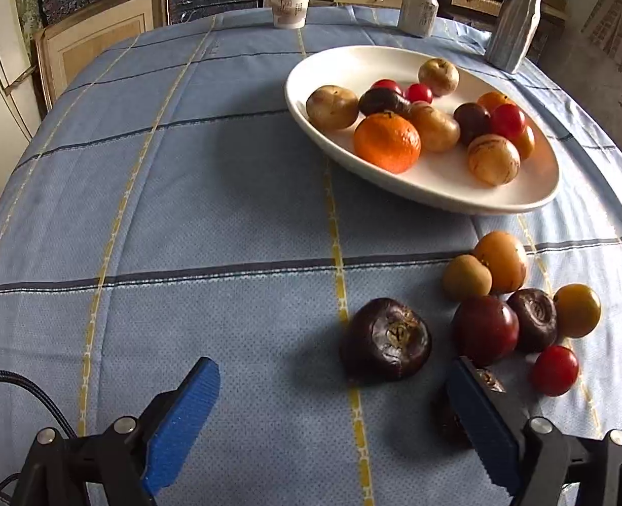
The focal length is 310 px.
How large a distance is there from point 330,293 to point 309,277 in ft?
0.050

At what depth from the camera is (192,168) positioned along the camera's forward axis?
0.228 meters

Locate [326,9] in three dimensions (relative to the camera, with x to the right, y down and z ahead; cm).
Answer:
(2.0, -49.3, 48.9)

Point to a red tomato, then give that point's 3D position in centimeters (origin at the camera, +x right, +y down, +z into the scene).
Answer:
(555, 370), at (13.4, 6.2, 12.3)

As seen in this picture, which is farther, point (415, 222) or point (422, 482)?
point (415, 222)

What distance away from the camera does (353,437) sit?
0.131 m

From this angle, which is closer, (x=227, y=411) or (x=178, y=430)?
(x=178, y=430)

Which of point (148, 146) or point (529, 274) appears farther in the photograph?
point (148, 146)

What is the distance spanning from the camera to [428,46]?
422 millimetres

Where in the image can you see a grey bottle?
[515, 25]

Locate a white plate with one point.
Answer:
(515, 193)

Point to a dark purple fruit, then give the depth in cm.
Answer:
(386,340), 13.9 cm

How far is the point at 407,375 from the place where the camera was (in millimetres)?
133

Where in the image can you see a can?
[418, 12]

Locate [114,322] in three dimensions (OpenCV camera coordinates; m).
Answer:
(-0.120, 0.039, 0.159)

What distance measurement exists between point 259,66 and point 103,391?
364 millimetres

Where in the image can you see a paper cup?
[289, 5]

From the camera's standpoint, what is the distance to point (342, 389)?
0.145 m

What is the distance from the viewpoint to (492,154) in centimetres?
19.8

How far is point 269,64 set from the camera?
0.335 metres

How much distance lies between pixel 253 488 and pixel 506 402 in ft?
0.389

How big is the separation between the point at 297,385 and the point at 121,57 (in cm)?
58.7

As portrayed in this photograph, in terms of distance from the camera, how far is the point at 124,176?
0.224 meters
